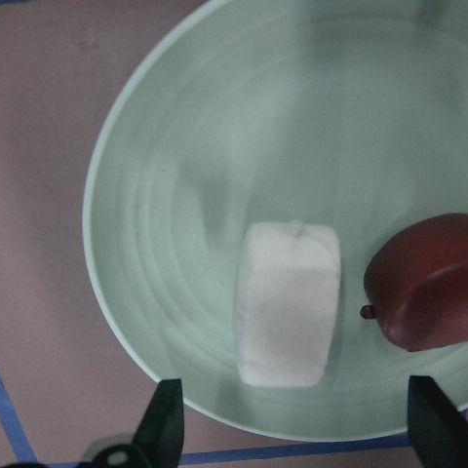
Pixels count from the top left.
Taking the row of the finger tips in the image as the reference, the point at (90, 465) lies below it.
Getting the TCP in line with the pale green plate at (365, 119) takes 0.027 m to the right and 0.099 m up.
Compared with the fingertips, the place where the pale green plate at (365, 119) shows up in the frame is higher.
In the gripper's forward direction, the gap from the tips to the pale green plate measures 0.020 m.
